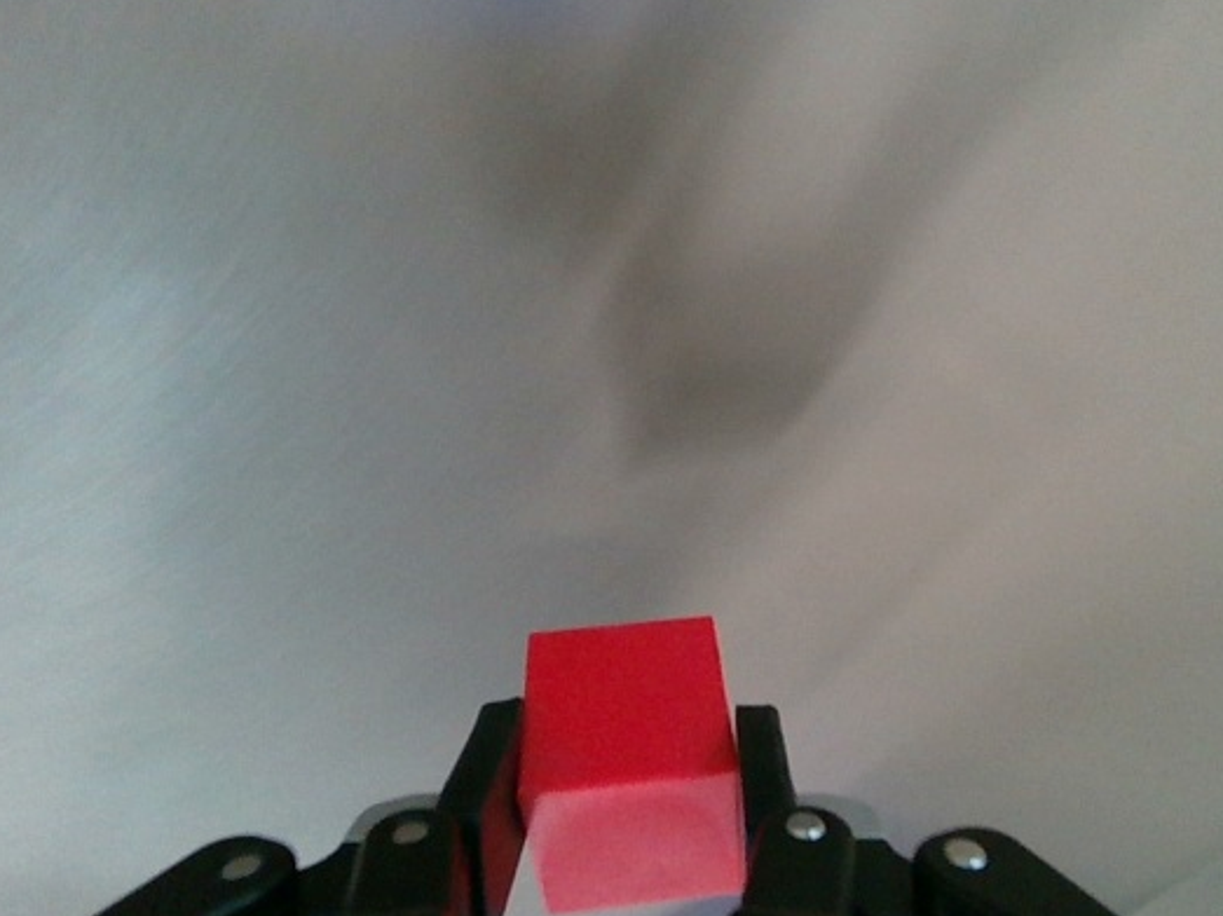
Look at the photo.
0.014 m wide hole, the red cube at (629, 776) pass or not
Nope
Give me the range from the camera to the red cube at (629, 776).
The camera is 13.8 cm from the red cube at (629, 776).
